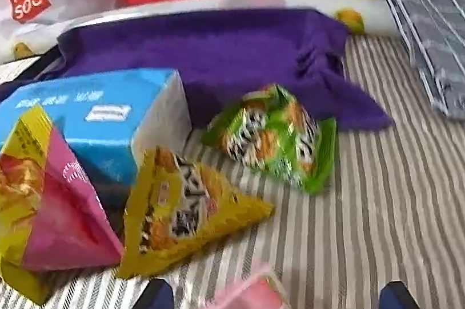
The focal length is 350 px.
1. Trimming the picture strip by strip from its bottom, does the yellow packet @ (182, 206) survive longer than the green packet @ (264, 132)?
no
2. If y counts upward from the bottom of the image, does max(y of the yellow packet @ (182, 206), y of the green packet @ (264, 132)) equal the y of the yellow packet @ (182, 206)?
no
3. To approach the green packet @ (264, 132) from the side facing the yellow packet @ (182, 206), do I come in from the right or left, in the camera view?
left
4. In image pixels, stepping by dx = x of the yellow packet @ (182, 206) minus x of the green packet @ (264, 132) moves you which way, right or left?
left
